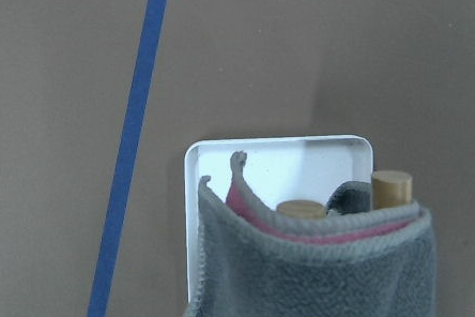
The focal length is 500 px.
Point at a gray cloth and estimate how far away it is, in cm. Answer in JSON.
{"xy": [269, 292], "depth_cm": 15.2}
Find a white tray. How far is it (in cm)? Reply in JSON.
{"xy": [300, 167], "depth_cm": 28.3}
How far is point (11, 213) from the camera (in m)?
0.27
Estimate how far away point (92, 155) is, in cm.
27.3
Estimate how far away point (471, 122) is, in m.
0.29
